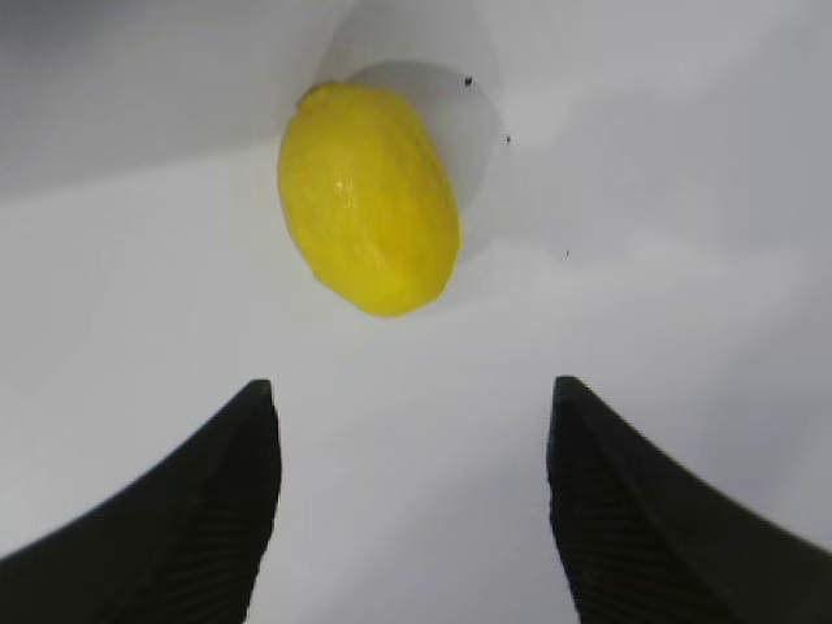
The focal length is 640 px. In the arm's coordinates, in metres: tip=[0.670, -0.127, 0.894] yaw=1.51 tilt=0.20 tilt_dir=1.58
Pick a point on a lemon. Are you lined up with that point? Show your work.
Lemon: at (368, 202)
Where the gripper would land: (361, 287)
Offset right in the image ≈ 0.003 m
Offset up in the image ≈ 0.024 m
Image right, in the arm's axes = (cos(yaw), sin(yaw)) = (cos(1.51), sin(1.51)) = (0.061, 0.998)
Image up, in the arm's axes = (-sin(yaw), cos(yaw)) = (-0.998, 0.061)
Move = offset right * image right + offset up * image up = 0.003 * (0.061, 0.998) + 0.024 * (-0.998, 0.061) = (-0.024, 0.004) m
New position = tip + move = (0.670, -0.127) + (-0.024, 0.004) = (0.646, -0.123) m
Length of the move = sqrt((-0.024)^2 + 0.004^2) = 0.024 m
Lined up (within 0.02 m)? 0.024 >= 0.02, so no
